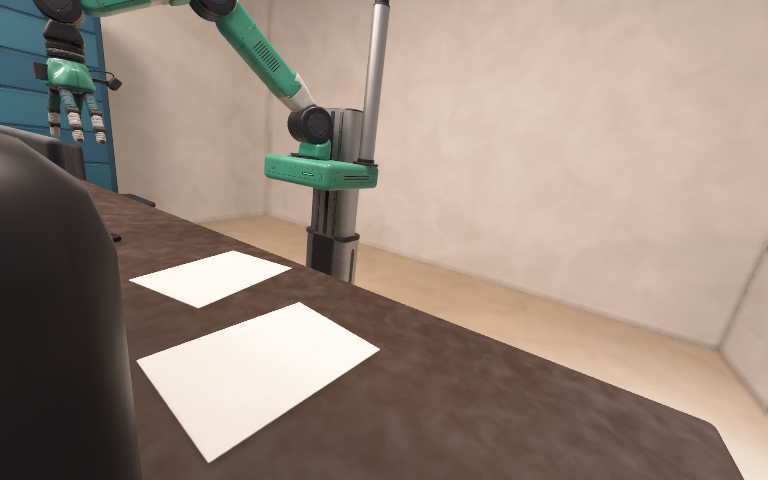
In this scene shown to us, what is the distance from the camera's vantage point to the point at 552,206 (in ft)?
8.82

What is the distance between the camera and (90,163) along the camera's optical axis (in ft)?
8.10

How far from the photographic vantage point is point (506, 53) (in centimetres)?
268.2

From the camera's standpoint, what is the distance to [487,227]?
300.7cm

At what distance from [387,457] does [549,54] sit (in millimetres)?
3088

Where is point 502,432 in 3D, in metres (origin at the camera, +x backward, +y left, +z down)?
(-0.399, -0.151, 0.246)

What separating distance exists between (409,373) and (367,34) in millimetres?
3735

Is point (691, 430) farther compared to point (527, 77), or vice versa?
point (527, 77)

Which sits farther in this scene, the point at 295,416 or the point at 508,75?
the point at 508,75

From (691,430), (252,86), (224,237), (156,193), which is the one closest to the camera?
(691,430)

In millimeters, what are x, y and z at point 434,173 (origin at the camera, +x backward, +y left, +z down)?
(-3199, -517, -681)

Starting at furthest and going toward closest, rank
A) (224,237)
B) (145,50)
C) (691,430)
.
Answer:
(145,50), (224,237), (691,430)

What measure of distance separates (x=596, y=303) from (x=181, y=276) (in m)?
3.00

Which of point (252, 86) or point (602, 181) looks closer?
point (602, 181)

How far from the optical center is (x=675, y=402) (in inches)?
65.61

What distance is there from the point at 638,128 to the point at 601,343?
159.4cm

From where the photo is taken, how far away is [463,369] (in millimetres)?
512

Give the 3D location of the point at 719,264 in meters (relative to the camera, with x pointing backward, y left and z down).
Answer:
(-2.203, -2.365, 0.173)

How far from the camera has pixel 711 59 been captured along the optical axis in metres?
2.06

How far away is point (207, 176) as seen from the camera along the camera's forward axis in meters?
3.81

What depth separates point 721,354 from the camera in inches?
87.91

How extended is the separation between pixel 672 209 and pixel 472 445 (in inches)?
110.57

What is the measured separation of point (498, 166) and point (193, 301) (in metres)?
2.78
